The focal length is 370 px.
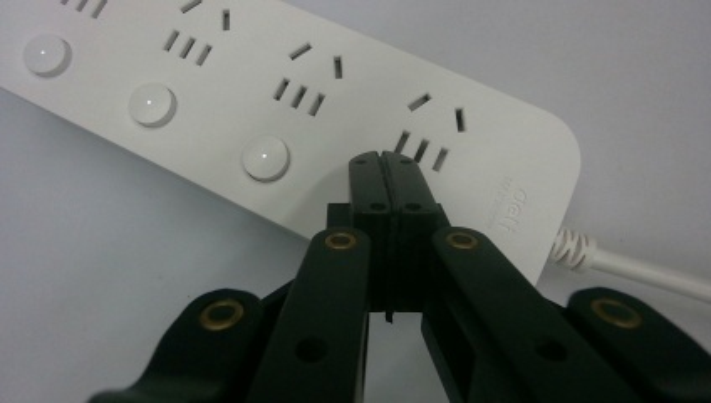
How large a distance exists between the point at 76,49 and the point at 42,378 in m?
0.12

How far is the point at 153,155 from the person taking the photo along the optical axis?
114mm

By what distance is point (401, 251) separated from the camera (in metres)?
0.08

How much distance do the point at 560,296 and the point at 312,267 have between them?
0.10 m

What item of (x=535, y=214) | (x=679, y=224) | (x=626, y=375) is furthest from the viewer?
(x=679, y=224)

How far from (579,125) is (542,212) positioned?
2.33 inches

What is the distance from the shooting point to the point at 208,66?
0.390ft

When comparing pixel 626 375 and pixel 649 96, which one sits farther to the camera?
pixel 649 96

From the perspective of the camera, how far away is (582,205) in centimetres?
13.6

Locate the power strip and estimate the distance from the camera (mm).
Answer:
(352, 93), 116 mm

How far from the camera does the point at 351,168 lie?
94mm

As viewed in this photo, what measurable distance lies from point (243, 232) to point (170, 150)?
0.04 meters

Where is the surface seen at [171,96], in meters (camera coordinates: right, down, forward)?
(-0.059, -0.034, 0.116)

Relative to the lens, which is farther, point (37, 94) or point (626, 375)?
point (37, 94)

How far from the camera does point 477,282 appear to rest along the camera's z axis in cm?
6.5

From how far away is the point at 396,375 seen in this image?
127 millimetres

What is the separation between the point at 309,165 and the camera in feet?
0.37

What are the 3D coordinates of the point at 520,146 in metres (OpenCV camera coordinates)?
(0.050, -0.017, 0.110)
